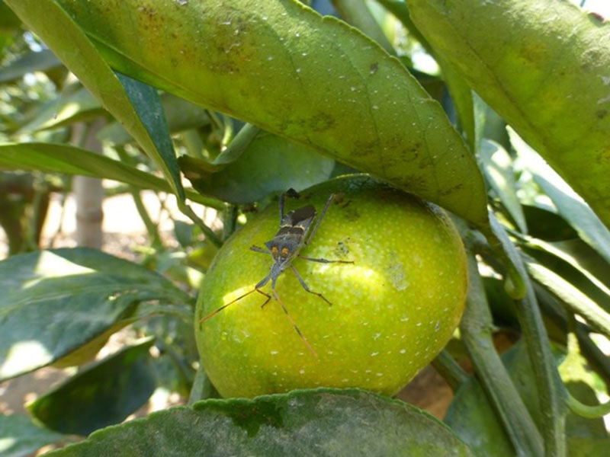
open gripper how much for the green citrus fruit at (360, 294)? 2.6 inches
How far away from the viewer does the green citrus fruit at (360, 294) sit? 8.2 inches
